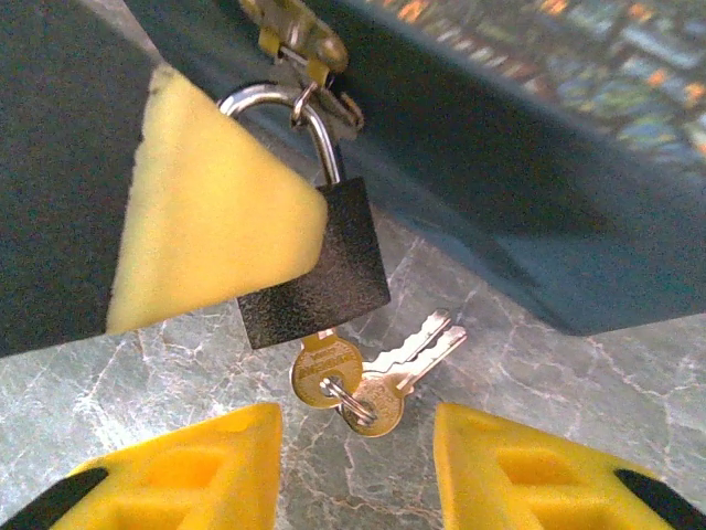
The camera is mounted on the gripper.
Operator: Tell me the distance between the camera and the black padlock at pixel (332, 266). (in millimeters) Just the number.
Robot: 89
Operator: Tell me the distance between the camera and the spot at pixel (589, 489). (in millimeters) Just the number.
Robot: 59
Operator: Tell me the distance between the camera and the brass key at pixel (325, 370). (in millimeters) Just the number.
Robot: 102
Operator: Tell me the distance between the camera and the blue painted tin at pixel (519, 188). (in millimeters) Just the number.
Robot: 70
